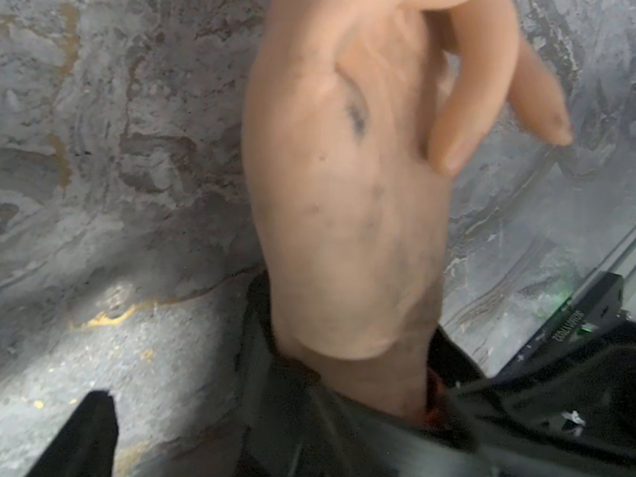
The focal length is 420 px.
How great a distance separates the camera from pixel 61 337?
10.9 centimetres

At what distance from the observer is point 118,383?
12.5 centimetres

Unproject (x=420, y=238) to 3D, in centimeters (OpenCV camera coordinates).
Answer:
(2.8, -0.1, 13.5)

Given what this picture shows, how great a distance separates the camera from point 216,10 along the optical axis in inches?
4.75

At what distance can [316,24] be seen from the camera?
3.64 inches

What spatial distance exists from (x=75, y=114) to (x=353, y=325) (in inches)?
3.72

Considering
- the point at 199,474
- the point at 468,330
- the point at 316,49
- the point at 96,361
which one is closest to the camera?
the point at 316,49

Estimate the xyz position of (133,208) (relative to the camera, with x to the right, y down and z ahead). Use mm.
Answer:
(-54, -8, 116)

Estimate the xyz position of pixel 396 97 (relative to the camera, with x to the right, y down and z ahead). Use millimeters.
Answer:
(19, -35, 115)

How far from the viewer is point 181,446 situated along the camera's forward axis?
14.9 cm

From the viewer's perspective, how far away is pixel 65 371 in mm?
112

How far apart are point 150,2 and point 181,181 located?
50 mm

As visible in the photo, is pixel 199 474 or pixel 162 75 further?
pixel 199 474

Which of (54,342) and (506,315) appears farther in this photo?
(506,315)

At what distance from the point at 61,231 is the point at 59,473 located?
5.8 centimetres

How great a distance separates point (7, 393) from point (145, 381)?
41 mm

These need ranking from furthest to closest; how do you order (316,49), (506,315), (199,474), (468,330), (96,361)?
1. (506,315)
2. (468,330)
3. (199,474)
4. (96,361)
5. (316,49)

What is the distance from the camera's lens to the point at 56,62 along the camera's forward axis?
0.299 ft

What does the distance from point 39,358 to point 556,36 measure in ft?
1.078

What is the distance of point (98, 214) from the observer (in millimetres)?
108

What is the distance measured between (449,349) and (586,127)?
10.51 inches

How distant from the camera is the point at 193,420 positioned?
0.150 metres

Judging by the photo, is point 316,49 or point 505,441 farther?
point 505,441
